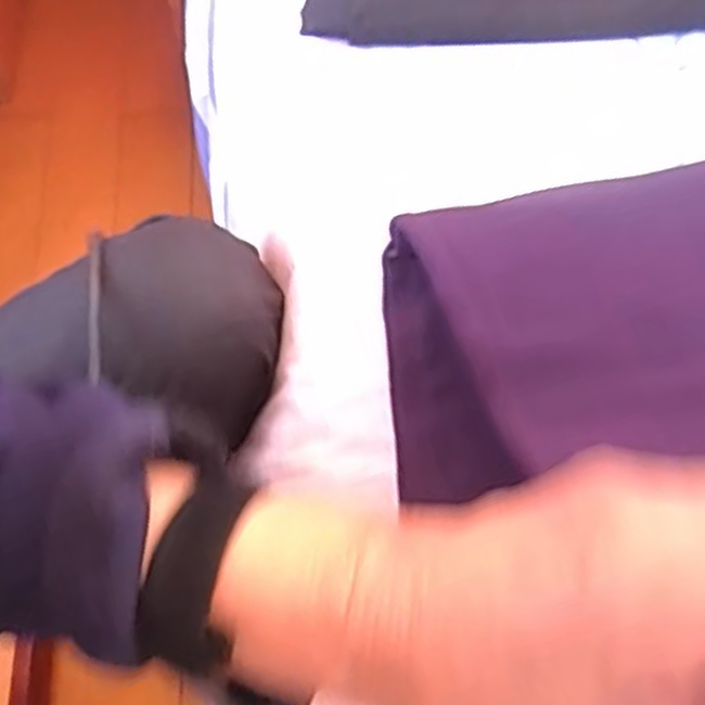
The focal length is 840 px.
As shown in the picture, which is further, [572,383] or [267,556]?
[572,383]

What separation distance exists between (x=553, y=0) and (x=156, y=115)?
65.2 cm

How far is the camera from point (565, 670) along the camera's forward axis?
20.7cm

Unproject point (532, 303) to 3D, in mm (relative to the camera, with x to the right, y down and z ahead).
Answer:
(71, -20, 342)

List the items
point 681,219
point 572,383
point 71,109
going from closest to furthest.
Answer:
point 572,383 < point 681,219 < point 71,109

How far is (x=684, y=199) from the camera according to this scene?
0.37m

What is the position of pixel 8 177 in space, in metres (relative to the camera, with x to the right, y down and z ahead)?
(-0.431, -0.219, 1.018)

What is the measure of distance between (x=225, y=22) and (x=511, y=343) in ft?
2.10

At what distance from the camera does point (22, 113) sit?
1.02m

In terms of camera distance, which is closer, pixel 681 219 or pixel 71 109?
pixel 681 219

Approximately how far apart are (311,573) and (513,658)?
60 mm

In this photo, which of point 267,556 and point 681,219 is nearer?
point 267,556

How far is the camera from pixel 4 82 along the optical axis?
3.325 feet

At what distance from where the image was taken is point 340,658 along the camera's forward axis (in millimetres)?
235

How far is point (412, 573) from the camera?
0.24m

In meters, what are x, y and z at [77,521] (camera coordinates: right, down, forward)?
(-0.078, 0.048, 0.238)

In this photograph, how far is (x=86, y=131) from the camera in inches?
39.90

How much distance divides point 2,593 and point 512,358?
197 millimetres

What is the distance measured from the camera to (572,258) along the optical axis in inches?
13.97

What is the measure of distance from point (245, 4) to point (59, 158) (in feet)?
1.10

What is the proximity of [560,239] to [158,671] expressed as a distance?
2.037ft

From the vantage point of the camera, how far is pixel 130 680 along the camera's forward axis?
0.79 metres

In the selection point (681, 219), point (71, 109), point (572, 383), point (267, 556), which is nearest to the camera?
point (267, 556)
